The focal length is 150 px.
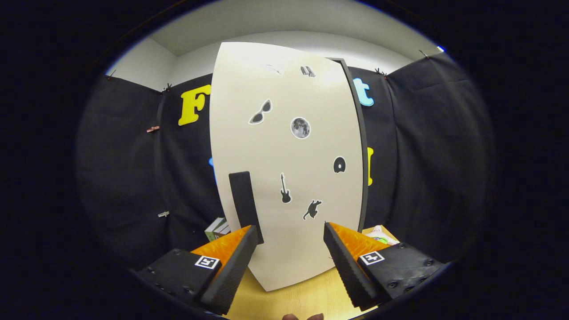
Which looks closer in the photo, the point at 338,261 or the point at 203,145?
the point at 338,261

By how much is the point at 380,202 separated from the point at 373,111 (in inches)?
28.92

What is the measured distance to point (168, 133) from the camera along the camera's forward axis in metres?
0.641

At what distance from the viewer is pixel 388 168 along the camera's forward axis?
33.06 inches

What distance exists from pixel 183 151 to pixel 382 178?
127.2 cm

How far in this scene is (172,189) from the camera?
67.2 centimetres

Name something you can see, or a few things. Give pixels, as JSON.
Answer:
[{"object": "flat dark rectangular handle", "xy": [245, 204]}]

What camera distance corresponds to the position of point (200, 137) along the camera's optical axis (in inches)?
27.22

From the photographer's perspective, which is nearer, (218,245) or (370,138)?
(218,245)

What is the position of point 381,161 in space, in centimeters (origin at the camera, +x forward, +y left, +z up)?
(83.5, -62.4, 3.3)

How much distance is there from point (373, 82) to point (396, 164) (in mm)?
718

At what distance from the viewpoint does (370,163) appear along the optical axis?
83.4 cm

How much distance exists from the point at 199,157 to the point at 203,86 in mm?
506

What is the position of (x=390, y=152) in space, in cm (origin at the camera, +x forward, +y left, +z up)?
(82.6, -70.9, 10.4)

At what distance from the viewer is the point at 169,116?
0.631m

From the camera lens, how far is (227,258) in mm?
76

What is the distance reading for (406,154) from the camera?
0.760m
